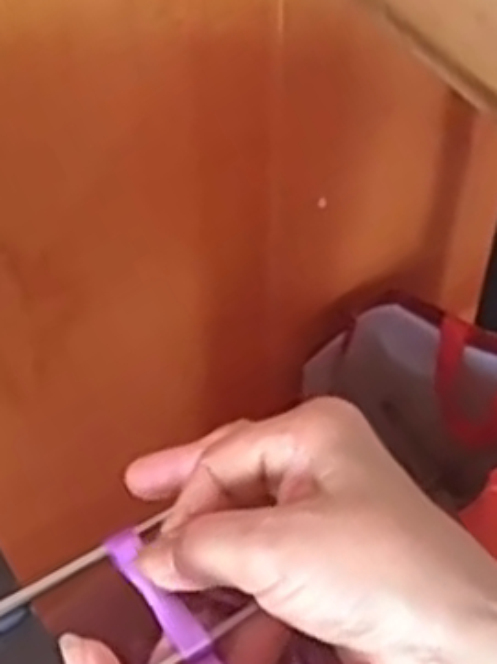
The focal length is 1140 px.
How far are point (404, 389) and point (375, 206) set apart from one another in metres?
0.294

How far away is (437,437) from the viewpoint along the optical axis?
48.28 inches

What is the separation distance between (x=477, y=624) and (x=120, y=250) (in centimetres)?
54.9

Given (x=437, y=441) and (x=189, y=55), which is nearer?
(x=189, y=55)

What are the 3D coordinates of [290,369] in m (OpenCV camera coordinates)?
(0.039, 0.034, 1.041)

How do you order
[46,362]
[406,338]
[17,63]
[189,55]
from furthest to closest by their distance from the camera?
[406,338], [46,362], [189,55], [17,63]

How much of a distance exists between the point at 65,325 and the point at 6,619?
0.459 m

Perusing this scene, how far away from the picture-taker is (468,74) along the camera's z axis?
1.996 feet

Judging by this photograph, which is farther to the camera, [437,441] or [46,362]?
[437,441]

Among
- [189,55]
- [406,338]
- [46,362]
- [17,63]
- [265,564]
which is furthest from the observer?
[406,338]

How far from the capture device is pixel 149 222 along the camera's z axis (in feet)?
2.731

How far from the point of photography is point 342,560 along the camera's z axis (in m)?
0.325

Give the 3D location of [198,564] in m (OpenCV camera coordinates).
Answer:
(-0.015, 0.070, 0.351)

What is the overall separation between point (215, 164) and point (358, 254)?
0.227 meters

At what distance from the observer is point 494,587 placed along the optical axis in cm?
32.8

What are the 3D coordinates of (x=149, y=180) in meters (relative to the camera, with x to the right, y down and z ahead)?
(-0.069, -0.106, 0.803)

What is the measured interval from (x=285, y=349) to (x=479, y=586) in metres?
0.708

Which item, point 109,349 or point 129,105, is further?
point 109,349

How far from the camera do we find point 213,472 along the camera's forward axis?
1.247 ft

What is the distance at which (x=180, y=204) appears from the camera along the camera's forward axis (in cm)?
84.0

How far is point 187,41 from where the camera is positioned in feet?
2.398

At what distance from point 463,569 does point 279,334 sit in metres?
0.699

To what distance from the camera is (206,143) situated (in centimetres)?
81.3
